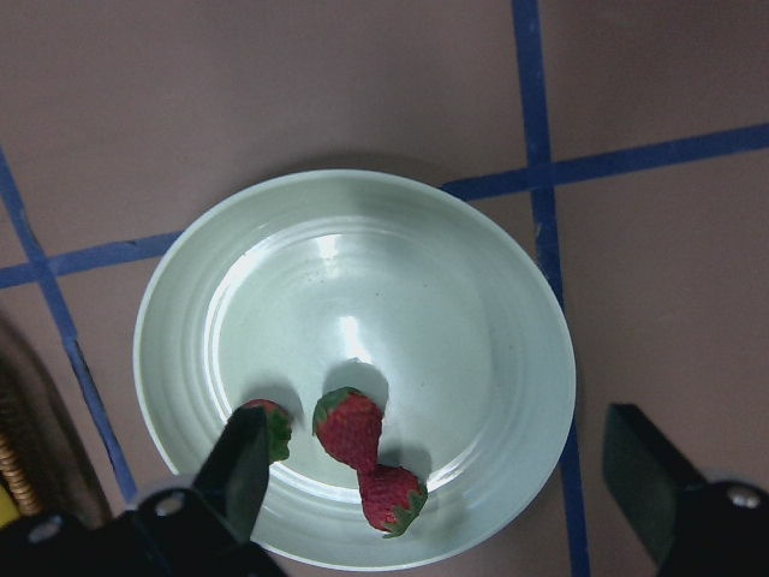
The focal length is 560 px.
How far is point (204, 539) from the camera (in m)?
0.090
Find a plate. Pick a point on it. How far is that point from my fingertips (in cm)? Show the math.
Where the fingertips would meet: at (434, 422), depth ≈ 15.9 cm
Plate: at (321, 281), depth ≈ 25.6 cm
Forward = object depth - fingertip depth = 25.6 - 15.9 = 9.7 cm
Right of the fingertips ≈ -4.5 cm
Down from the fingertips ≈ -4.1 cm
Straight-line distance = √(forward² + right² + down²) = √(9.7² + (-4.5)² + (-4.1)²) = 11.5 cm
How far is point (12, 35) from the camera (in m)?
0.235
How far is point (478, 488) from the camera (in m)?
0.278
